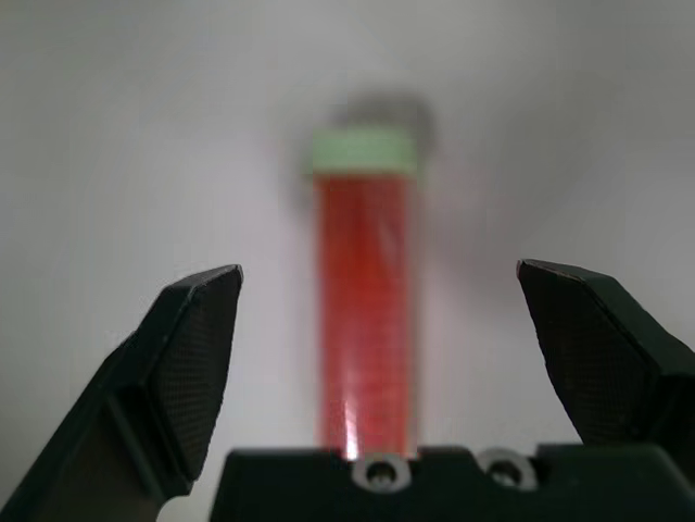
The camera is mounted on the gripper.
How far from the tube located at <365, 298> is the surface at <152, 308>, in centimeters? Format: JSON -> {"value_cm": 6.5}
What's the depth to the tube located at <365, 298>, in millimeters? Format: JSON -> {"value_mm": 124}
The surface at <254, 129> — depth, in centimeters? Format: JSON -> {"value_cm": 14.6}
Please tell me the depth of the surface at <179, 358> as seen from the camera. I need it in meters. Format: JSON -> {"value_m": 0.069}
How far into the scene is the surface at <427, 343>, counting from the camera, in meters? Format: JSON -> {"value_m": 0.136}
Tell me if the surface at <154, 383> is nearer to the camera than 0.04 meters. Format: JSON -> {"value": false}
